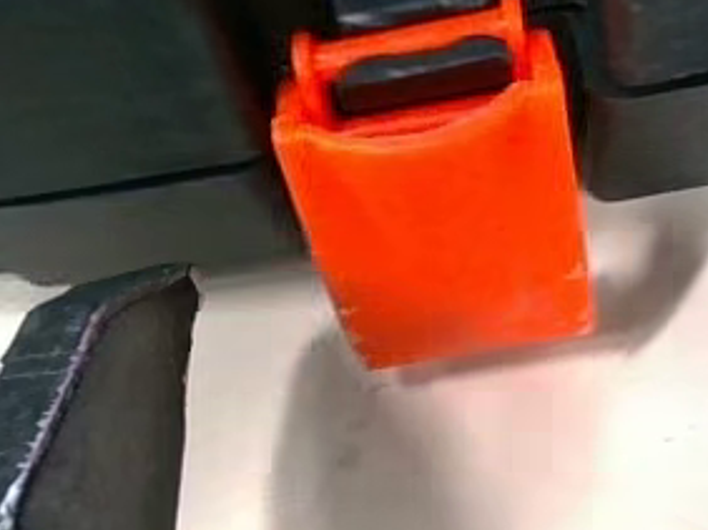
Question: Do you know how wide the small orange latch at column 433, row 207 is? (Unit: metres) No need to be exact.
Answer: Somewhere near 0.03 m.

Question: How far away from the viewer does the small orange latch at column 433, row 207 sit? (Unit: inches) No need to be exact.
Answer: Approximately 4 in.

